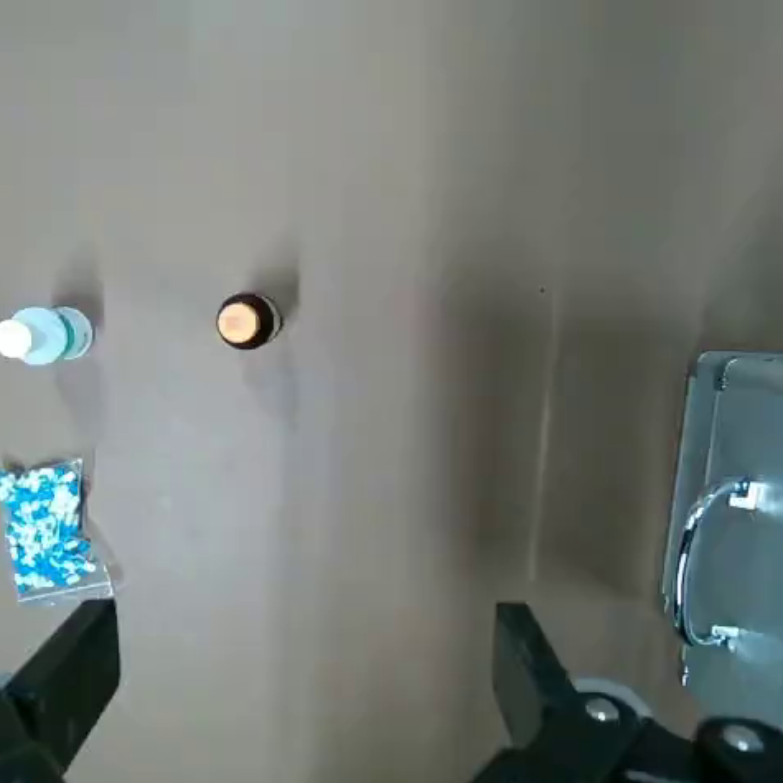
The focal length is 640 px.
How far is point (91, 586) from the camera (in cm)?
60.2
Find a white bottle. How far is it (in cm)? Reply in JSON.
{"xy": [35, 335], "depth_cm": 48.4}
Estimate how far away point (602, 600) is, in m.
0.602
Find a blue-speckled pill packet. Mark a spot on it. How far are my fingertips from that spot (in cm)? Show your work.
Where the fingertips would meet: at (310, 612), depth ~ 15.6 cm
Blue-speckled pill packet: at (45, 528), depth ~ 58.9 cm
Ahead = object depth - fingertip depth = 58.9 - 15.6 = 43.3 cm
Right of the fingertips ~ -26.8 cm
Down from the fingertips ~ 6.4 cm
Total distance = sqrt(ahead**2 + right**2 + down**2) = sqrt(43.3**2 + (-26.8)**2 + 6.4**2) = 51.3 cm
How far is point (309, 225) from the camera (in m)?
0.555
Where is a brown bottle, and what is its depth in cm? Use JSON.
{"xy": [248, 322], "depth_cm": 47.4}
